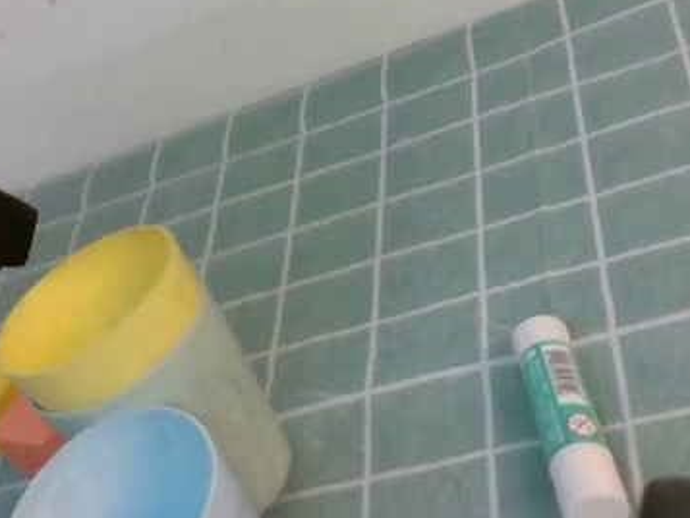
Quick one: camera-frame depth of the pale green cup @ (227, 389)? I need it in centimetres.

Approximately 41 cm.

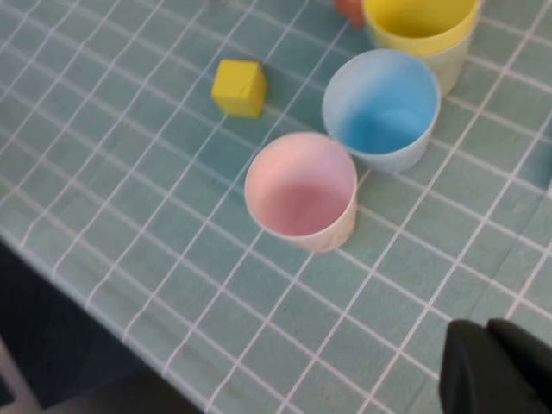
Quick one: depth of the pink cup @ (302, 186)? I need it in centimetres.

Approximately 43 cm.

